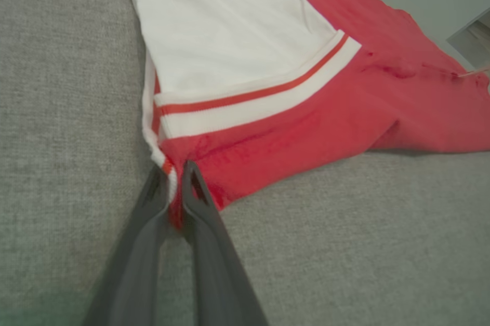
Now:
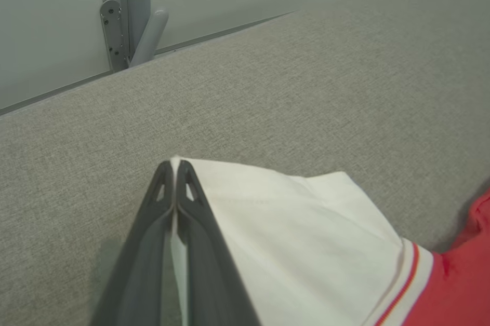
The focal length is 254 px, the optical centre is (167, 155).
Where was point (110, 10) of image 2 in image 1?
out of view
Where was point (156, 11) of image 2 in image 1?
out of view
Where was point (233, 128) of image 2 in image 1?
out of view
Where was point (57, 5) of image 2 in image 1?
out of view
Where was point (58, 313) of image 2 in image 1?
out of view
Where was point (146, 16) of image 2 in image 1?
out of view
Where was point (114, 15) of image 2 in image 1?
out of view
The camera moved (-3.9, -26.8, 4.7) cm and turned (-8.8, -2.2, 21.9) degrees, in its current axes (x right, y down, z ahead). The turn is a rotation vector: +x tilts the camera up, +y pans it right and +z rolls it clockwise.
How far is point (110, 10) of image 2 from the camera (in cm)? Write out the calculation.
Same point in image 1: out of view, so can't triangulate
Depth ≈ 41.6 cm
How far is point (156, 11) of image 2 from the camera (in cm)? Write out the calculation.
Same point in image 1: out of view, so can't triangulate
Depth ≈ 46.1 cm
